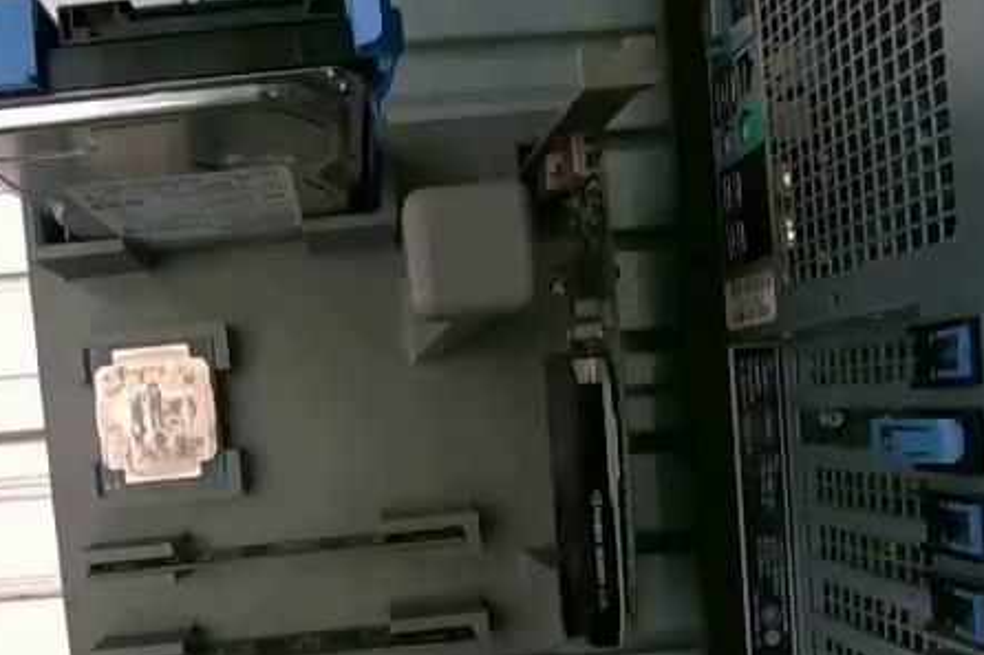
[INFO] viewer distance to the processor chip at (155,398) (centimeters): 31.9
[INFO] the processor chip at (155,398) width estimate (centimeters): 4.5
